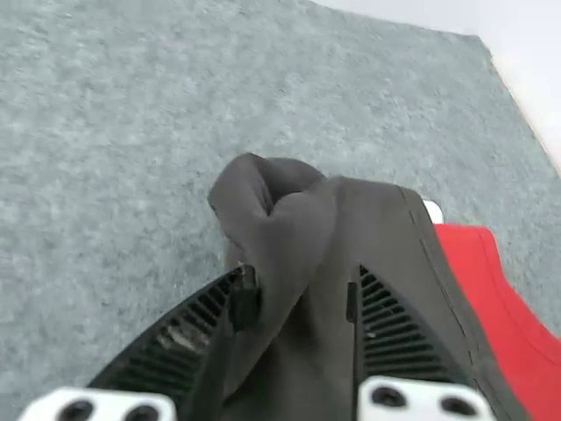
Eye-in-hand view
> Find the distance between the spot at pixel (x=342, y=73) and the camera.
329 millimetres
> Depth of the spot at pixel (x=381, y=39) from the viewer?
378 millimetres
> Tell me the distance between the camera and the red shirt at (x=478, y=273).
261 millimetres
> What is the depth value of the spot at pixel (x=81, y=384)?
166 millimetres
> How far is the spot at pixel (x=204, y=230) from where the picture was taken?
219 millimetres
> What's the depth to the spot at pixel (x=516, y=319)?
255 millimetres
